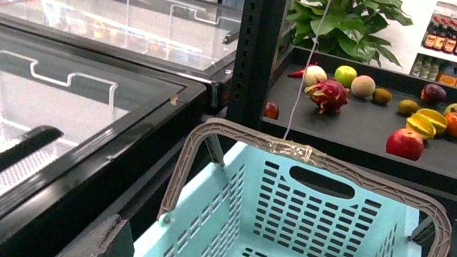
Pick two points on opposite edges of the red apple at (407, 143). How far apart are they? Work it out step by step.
Physical span ≈ 9.5 cm
Edges: (388, 138), (423, 148)
Span in pixels = sqrt((423 - 388)^2 + (148 - 138)^2) = 36 px
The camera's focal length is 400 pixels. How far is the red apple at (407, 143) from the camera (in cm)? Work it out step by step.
Depth = focal length * physical span / span in pixels = 400 * 9.5 / 36 = 105.6 cm
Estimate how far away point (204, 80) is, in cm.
92.5
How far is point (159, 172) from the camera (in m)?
0.742
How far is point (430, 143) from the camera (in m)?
1.241
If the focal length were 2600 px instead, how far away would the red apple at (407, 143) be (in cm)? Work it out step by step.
Depth = focal length * physical span / span in pixels = 2600 * 9.5 / 36 = 686.1 cm
